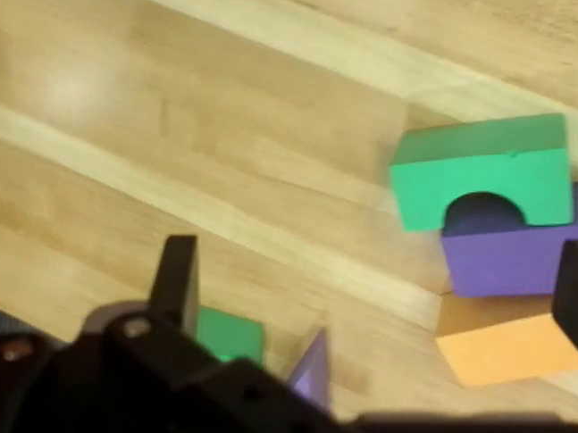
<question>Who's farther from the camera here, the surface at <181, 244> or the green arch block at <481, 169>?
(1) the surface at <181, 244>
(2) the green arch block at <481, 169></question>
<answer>(2) the green arch block at <481, 169></answer>
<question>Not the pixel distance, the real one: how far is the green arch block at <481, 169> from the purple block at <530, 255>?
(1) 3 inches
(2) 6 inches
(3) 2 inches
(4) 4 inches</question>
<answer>(3) 2 inches</answer>
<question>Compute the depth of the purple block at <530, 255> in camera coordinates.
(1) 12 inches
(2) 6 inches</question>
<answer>(1) 12 inches</answer>
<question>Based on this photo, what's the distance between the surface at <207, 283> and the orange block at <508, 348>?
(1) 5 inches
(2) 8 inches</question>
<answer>(2) 8 inches</answer>
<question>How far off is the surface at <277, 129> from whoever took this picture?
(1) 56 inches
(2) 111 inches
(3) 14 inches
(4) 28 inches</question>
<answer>(3) 14 inches</answer>
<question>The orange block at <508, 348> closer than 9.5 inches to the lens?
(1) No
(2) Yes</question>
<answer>(1) No</answer>
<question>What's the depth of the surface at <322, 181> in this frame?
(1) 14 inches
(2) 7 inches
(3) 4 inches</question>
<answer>(1) 14 inches</answer>
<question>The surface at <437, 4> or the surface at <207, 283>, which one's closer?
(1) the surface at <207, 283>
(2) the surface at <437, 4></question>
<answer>(2) the surface at <437, 4></answer>
